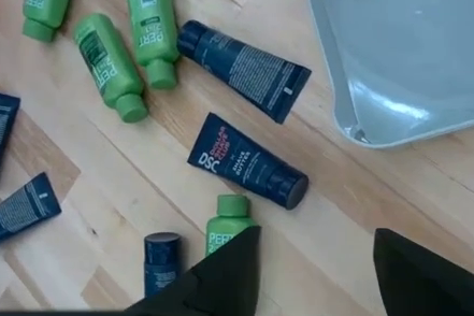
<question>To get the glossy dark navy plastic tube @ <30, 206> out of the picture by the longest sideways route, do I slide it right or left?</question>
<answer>Right</answer>
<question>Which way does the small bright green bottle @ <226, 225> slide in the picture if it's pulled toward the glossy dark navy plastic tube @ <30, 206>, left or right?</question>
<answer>Left</answer>
